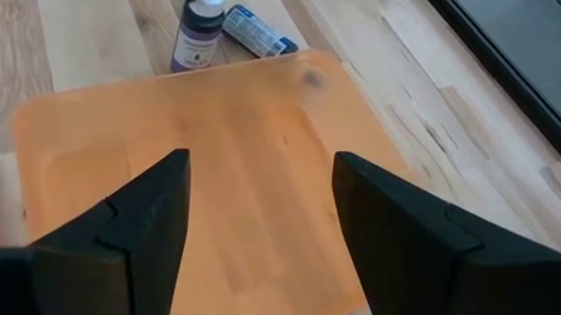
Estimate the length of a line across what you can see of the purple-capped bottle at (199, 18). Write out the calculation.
Actual size ~ 3.4 cm
Endpoints: (181, 15), (222, 24)
Size in pixels = sqrt((222 - 181)**2 + (24 - 15)**2) = 42 px
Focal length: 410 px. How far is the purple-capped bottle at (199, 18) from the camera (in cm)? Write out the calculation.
Depth = focal length * actual size / size in pixels = 410 * 3.4 / 42 = 33.2 cm
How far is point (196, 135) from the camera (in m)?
0.350
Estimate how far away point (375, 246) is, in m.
0.081
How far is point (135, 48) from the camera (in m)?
0.392
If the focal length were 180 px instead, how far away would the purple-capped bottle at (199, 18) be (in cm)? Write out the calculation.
Depth = focal length * actual size / size in pixels = 180 * 3.4 / 42 = 14.6 cm
